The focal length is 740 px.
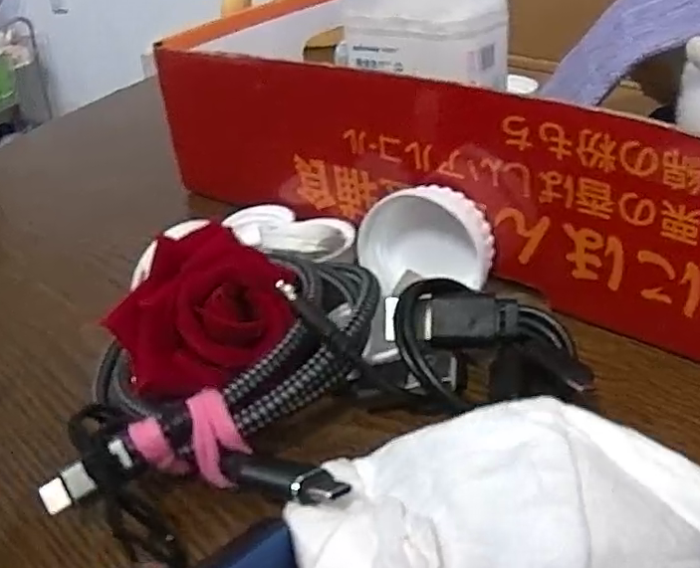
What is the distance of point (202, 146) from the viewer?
314 millimetres

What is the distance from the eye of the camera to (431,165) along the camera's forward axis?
0.744 feet

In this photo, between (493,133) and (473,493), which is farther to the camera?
(493,133)

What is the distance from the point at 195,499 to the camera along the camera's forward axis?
18.3 centimetres

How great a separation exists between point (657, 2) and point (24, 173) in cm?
35.9

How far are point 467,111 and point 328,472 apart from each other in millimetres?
116

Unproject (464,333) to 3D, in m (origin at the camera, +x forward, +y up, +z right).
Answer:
(0.194, -0.013, 0.030)

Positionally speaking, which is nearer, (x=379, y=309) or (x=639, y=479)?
(x=639, y=479)

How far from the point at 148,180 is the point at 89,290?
0.335ft

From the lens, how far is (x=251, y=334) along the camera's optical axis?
19.5 centimetres

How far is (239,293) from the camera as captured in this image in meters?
0.200

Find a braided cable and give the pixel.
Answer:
(303, 356)

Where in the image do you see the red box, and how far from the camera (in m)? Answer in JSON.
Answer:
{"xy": [611, 237], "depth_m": 0.194}

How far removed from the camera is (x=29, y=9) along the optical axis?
5.497ft

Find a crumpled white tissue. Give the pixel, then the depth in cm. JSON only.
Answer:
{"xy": [532, 535], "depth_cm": 11.3}

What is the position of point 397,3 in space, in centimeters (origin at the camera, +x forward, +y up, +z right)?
(28.5, 11.4, 1.5)

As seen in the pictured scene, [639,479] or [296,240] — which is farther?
[296,240]

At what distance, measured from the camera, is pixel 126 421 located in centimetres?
18.3

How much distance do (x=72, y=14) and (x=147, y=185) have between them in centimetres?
138.9

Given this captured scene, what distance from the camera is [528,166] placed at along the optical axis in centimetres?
20.1
